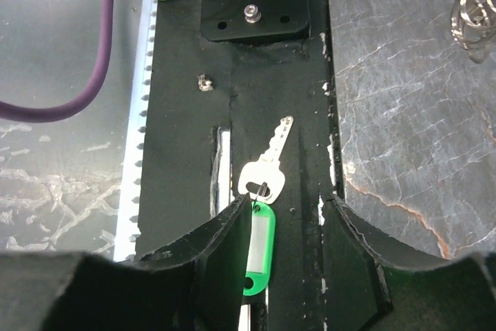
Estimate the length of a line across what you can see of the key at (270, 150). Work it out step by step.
Physical span ≈ 4.9 cm
Opposite edges: (255, 198), (282, 118)
Span in pixels = √((282 - 255)² + (198 - 118)²) = 84 px
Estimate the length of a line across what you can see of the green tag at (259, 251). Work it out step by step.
Physical span ≈ 4.7 cm
Opposite edges: (255, 294), (264, 203)
Span in pixels = √((264 - 255)² + (294 - 203)²) = 91 px
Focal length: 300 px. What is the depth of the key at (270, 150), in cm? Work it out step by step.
Depth = focal length · physical span / span in pixels = 300 · 4.9 / 84 = 17.5 cm
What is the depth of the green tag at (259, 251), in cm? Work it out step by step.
Depth = focal length · physical span / span in pixels = 300 · 4.7 / 91 = 15.5 cm
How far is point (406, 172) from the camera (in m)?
0.163
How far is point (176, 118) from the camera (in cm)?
18.2
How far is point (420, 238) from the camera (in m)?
0.154
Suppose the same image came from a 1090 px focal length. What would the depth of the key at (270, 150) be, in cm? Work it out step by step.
Depth = focal length · physical span / span in pixels = 1090 · 4.9 / 84 = 63.6 cm
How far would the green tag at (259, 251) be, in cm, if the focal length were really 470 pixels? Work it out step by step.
Depth = focal length · physical span / span in pixels = 470 · 4.7 / 91 = 24.3 cm
